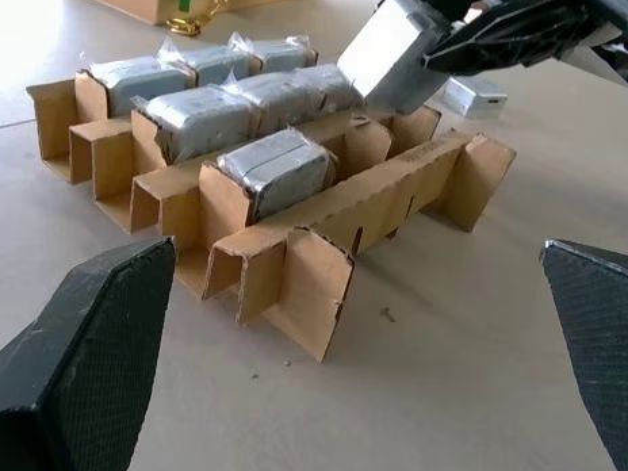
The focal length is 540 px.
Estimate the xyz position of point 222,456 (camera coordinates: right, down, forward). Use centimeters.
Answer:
(-2.9, 6.9, 16.9)

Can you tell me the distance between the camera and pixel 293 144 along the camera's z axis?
22.8 cm

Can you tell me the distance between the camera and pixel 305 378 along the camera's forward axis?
201 mm

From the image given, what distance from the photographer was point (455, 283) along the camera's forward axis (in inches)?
10.37

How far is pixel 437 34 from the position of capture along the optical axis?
22.3 cm

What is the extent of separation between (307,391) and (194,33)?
1.179 feet

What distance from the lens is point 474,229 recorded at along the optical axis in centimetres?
30.7

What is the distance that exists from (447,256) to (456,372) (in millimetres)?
77

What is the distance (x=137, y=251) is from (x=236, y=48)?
0.25 m

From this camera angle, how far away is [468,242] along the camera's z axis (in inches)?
11.60

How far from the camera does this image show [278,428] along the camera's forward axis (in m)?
0.18

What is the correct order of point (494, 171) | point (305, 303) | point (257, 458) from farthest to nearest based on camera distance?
point (494, 171) → point (305, 303) → point (257, 458)

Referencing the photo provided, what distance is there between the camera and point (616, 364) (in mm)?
82

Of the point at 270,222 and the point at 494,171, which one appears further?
the point at 494,171

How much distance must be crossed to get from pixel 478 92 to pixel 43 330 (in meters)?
0.42

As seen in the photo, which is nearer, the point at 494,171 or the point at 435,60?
the point at 435,60

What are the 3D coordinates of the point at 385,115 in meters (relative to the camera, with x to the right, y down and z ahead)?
(0.040, -0.067, 0.300)

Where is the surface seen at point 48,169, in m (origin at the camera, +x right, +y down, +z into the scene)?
(-0.135, -0.033, 0.268)

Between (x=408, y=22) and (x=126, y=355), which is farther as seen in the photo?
(x=408, y=22)

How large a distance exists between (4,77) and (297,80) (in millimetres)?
193

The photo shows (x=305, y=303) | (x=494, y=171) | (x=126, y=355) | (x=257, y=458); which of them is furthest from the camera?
(x=494, y=171)

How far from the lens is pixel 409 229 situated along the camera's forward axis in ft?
0.96

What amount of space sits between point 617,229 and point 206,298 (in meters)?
0.27
